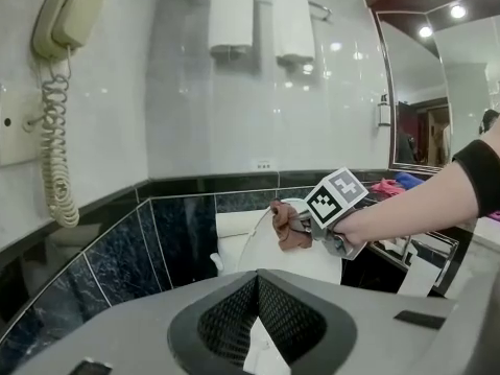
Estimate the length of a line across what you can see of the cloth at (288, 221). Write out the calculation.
Real size: about 12.1 cm
Edges: (283, 203), (297, 248)
Size in pixels = sqrt((297 - 283)^2 + (248 - 203)^2) = 47 px
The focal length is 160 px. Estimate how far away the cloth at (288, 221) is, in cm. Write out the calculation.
Distance from the camera = focal length * real size / size in pixels = 160 * 12.1 / 47 = 41.2 cm
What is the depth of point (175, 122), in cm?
45.2
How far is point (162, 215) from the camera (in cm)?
50.2
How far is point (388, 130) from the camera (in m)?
0.688
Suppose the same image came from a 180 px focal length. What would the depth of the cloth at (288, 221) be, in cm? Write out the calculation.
Distance from the camera = focal length * real size / size in pixels = 180 * 12.1 / 47 = 46.3 cm
